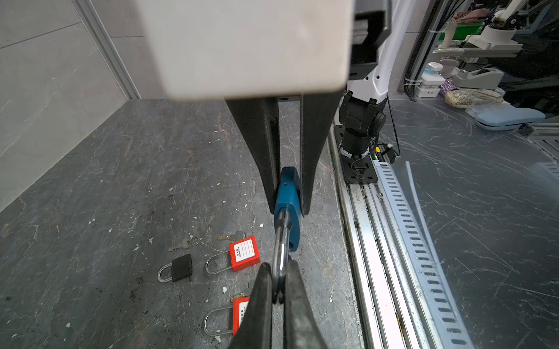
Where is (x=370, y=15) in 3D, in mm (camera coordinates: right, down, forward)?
(41, -63, 88)

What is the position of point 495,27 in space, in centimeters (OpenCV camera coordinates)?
(95.8, -56.5, 86.1)

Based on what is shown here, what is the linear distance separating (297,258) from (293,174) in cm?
24.8

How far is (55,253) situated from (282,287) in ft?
1.599

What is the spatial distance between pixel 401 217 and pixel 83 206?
64.9 cm

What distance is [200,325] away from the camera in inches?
10.77

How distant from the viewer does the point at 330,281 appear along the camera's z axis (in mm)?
306

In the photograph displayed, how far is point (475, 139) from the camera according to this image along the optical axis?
20.26 inches

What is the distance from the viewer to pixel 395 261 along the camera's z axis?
321 millimetres

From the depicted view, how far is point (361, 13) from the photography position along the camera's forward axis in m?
0.087

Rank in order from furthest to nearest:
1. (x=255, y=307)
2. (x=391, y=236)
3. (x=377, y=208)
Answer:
(x=377, y=208)
(x=391, y=236)
(x=255, y=307)

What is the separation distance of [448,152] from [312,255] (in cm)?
43.1

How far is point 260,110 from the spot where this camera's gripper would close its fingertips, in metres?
0.077

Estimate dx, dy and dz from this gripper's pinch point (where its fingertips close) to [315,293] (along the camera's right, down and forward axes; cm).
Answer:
(5.6, 13.0, 20.2)

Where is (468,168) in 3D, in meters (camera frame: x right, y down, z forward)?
(0.433, 0.008, 0.448)

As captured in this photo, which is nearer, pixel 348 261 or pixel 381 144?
pixel 348 261

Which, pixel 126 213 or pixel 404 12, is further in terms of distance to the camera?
pixel 126 213

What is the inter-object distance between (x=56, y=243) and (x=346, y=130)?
605 millimetres

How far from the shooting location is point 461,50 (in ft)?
2.310

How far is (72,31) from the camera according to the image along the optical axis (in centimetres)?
56.2

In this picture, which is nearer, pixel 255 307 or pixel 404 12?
pixel 255 307

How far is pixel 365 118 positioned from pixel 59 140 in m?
0.777

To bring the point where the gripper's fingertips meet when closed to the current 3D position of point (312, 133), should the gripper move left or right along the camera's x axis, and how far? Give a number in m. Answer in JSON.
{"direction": "right", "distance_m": 0.018}

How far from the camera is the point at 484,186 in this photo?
413 millimetres

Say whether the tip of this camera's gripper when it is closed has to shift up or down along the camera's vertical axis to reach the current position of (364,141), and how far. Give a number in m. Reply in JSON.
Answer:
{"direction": "up", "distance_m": 0.101}

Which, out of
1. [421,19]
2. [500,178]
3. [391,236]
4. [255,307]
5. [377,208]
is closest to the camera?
[255,307]

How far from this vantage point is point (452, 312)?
27.3 centimetres
